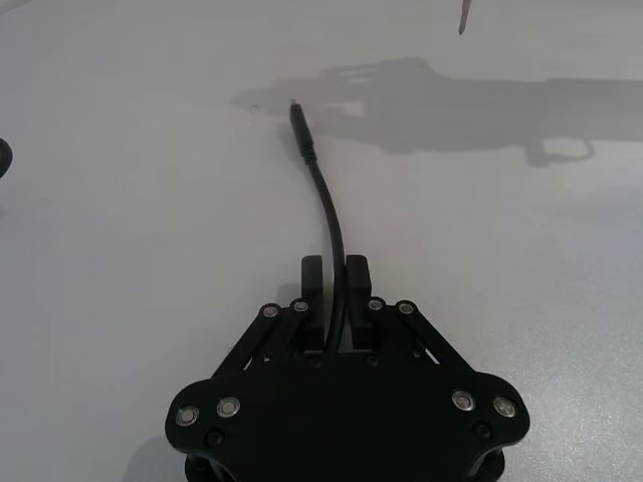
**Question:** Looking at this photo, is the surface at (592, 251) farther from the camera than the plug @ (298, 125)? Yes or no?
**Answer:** No.

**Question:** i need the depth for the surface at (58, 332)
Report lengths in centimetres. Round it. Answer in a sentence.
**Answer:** The range from the camera to the surface at (58, 332) is 17cm.

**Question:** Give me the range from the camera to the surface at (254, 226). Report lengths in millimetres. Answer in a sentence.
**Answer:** The estimated depth of the surface at (254, 226) from the camera is 202mm.

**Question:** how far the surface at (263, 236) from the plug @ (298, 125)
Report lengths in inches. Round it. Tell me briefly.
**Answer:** Straight-line distance, the surface at (263, 236) to the plug @ (298, 125): 3in.

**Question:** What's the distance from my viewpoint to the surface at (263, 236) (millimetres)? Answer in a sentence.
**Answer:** Along the camera's viewing axis, the surface at (263, 236) is 198mm out.

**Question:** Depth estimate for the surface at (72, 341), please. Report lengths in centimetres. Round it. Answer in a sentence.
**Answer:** In camera coordinates, the surface at (72, 341) has a depth of 17cm.

